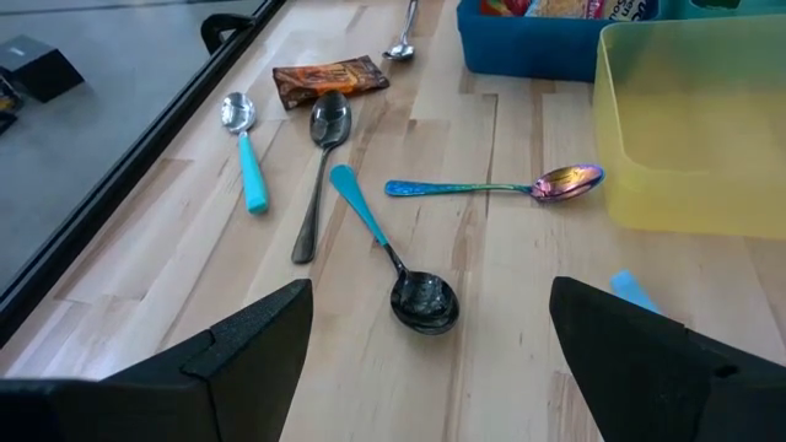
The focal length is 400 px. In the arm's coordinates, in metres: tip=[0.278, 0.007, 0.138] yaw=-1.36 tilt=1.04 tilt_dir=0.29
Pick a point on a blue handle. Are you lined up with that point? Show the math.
Blue handle: pixel (357, 203)
Where the gripper would land, going straight down: (454, 425)
Gap right in the image: about -0.066 m
Gap up in the image: about 0.178 m
Image right, in the arm's axes = (cos(yaw), sin(yaw)) = (cos(-1.36), sin(-1.36)) = (0.209, -0.978)
Image up, in the arm's axes = (-sin(yaw), cos(yaw)) = (0.978, 0.209)
Move = gap right * image right + gap up * image up = -0.066 * (0.209, -0.978) + 0.178 * (0.978, 0.209) = (0.160, 0.102) m
New position = tip + move = (0.278, 0.007) + (0.160, 0.102) = (0.438, 0.109) m
Distance to move = sqrt(0.160^2 + 0.102^2) = 0.190 m
Lined up (within 0.02 m)? 0.190 >= 0.02, so no
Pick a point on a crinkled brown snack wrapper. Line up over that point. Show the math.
Crinkled brown snack wrapper: pixel (328, 80)
Where the gripper would land, going straight down: (454, 425)
Gap right in the image: about -0.109 m
Gap up in the image: about 0.362 m
Image right, in the arm's axes = (cos(yaw), sin(yaw)) = (cos(-1.36), sin(-1.36)) = (0.209, -0.978)
Image up, in the arm's axes = (-sin(yaw), cos(yaw)) = (0.978, 0.209)
Move = gap right * image right + gap up * image up = -0.109 * (0.209, -0.978) + 0.362 * (0.978, 0.209) = (0.331, 0.182) m
New position = tip + move = (0.278, 0.007) + (0.331, 0.182) = (0.609, 0.189) m
Distance to move = sqrt(0.331^2 + 0.182^2) = 0.378 m
Already lined up (within 0.02 m)? 0.378 >= 0.02, so no
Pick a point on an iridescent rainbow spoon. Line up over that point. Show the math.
Iridescent rainbow spoon: pixel (499, 186)
Where the gripper would land, going straight down: (454, 425)
Gap right in the image: about 0.054 m
Gap up in the image: about 0.182 m
Image right, in the arm's axes = (cos(yaw), sin(yaw)) = (cos(-1.36), sin(-1.36)) = (0.209, -0.978)
Image up, in the arm's axes = (-sin(yaw), cos(yaw)) = (0.978, 0.209)
Move = gap right * image right + gap up * image up = 0.054 * (0.209, -0.978) + 0.182 * (0.978, 0.209) = (0.189, -0.015) m
New position = tip + move = (0.278, 0.007) + (0.189, -0.015) = (0.467, -0.008) m
Distance to move = sqrt(0.189^2 + (-0.015)^2) = 0.190 m
Already lined up (within 0.02 m)? 0.190 >= 0.02, so no
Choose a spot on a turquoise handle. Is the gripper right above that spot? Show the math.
Turquoise handle: pixel (246, 150)
Where the gripper would land, going straight down: (454, 425)
Gap right in the image: about -0.183 m
Gap up in the image: about 0.257 m
Image right, in the arm's axes = (cos(yaw), sin(yaw)) = (cos(-1.36), sin(-1.36)) = (0.209, -0.978)
Image up, in the arm's axes = (-sin(yaw), cos(yaw)) = (0.978, 0.209)
Move = gap right * image right + gap up * image up = -0.183 * (0.209, -0.978) + 0.257 * (0.978, 0.209) = (0.213, 0.233) m
New position = tip + move = (0.278, 0.007) + (0.213, 0.233) = (0.491, 0.240) m
Distance to move = sqrt(0.213^2 + 0.233^2) = 0.316 m
Lined up (within 0.02 m)? 0.316 >= 0.02, so no
